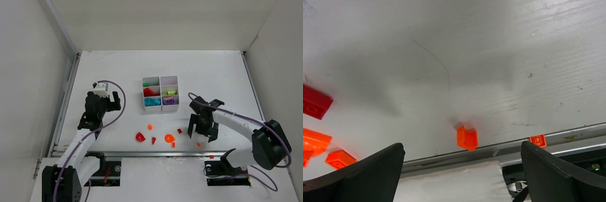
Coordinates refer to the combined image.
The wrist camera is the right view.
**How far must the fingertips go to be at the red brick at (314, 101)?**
approx. 4.1 in

